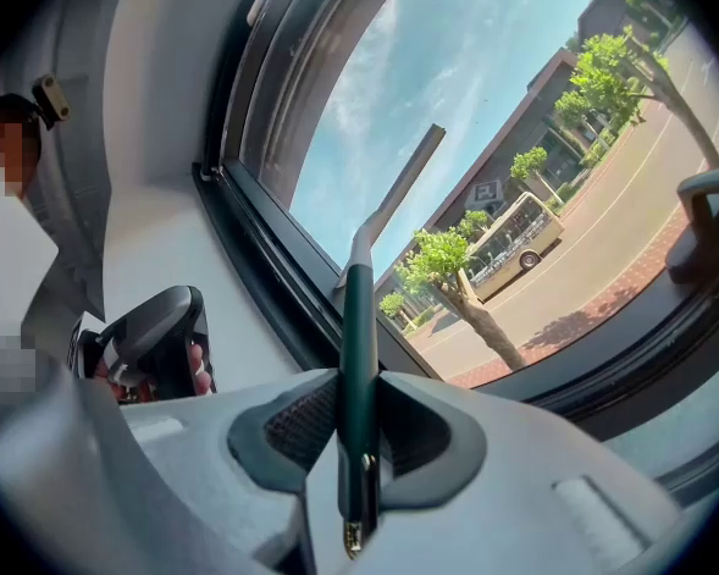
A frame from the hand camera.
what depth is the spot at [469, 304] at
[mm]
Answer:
Estimated at 3273 millimeters.
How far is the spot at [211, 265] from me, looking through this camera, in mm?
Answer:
It's 307 millimeters away.
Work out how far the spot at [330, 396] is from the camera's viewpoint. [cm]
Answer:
8.7 centimeters, roughly.
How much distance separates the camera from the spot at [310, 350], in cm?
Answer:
Approximately 27.4 centimeters.
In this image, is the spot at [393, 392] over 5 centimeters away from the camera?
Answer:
yes
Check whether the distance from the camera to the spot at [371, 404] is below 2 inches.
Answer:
no
